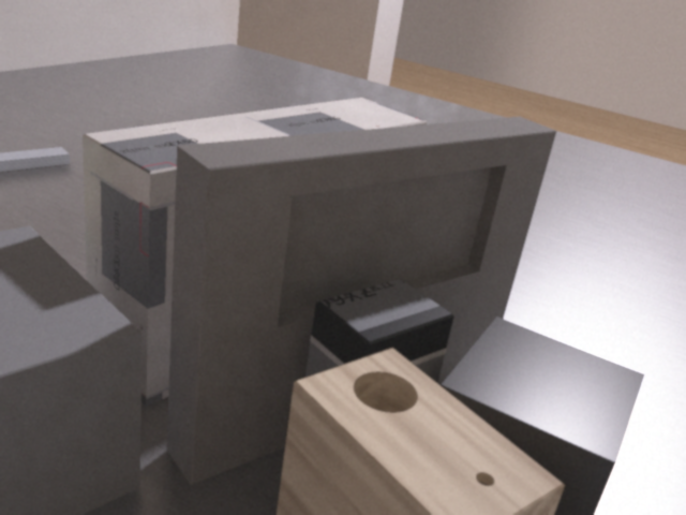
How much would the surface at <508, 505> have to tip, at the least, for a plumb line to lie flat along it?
approx. 90°

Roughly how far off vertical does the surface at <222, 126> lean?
approx. 90°

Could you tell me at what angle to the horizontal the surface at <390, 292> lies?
approx. 0°

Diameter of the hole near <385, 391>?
approx. 1.9 cm

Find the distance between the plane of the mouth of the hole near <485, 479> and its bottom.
approx. 0.3 cm

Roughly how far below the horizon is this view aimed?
approx. 26°

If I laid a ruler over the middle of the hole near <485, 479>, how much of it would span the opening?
approx. 0.5 cm

